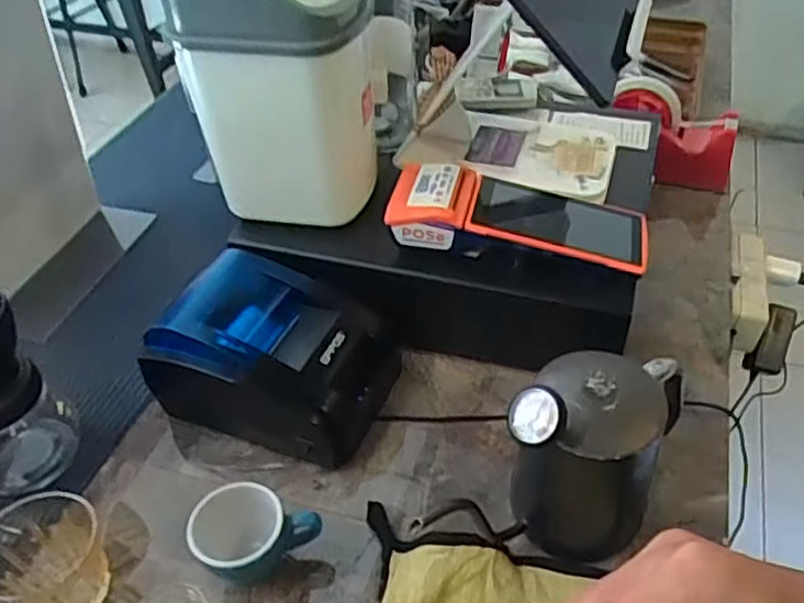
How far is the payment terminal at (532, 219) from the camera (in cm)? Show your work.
Edge pixels: (387, 202), (648, 236)
Real span ≈ 22.7 cm
Span in the image = sqrt((648 - 387)^2 + (236 - 202)^2) = 263 px
Focal length ≈ 700 px
Depth = focal length * real span / span in the image = 700 * 22.7 / 263 = 60.4 cm
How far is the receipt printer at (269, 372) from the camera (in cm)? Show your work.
Edge pixels: (162, 312), (381, 410)
Real span ≈ 20.5 cm
Span in the image = sqrt((381 - 162)^2 + (410 - 312)^2) = 240 px
Depth = focal length * real span / span in the image = 700 * 20.5 / 240 = 59.8 cm
